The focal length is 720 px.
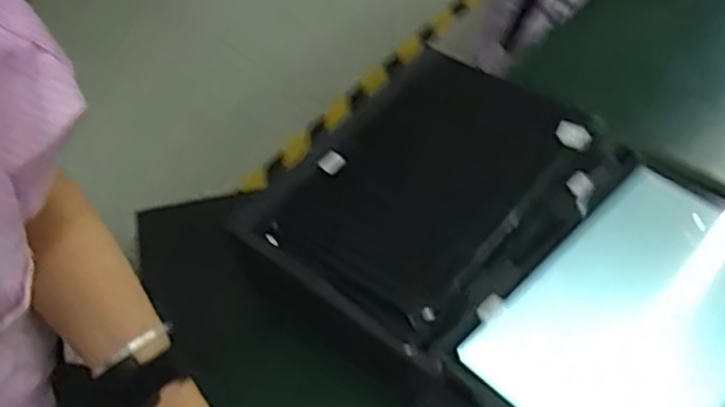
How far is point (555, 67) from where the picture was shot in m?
1.268

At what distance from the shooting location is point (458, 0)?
2287 millimetres

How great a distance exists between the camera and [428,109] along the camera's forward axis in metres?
0.708

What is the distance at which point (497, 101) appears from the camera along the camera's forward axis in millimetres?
690

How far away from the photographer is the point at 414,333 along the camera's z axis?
1.776 ft

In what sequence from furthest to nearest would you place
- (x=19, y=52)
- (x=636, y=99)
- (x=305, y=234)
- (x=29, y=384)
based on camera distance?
(x=636, y=99) > (x=305, y=234) > (x=29, y=384) > (x=19, y=52)

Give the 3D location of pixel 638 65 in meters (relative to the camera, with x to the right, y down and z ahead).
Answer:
(0.451, -0.226, 1.183)

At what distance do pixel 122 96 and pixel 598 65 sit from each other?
1.923m

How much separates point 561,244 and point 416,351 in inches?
5.77

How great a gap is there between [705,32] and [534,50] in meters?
0.286

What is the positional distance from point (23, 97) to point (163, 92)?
2441 mm

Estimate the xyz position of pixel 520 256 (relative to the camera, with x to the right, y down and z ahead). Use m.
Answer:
(0.126, 0.042, 0.579)

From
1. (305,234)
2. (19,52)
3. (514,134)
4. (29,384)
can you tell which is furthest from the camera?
(514,134)

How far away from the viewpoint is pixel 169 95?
2.689 m

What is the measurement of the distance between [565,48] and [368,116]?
0.662 meters

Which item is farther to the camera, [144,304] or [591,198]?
[591,198]

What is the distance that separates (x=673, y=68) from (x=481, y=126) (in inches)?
21.85

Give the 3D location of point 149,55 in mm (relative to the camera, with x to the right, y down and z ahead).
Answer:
(-788, -548, 2671)

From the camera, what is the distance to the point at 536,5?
124.5 centimetres

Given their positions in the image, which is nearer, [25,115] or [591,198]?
[25,115]

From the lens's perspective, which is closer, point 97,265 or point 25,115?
point 25,115

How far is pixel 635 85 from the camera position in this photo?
1182mm

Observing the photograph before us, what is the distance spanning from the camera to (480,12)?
2241 millimetres
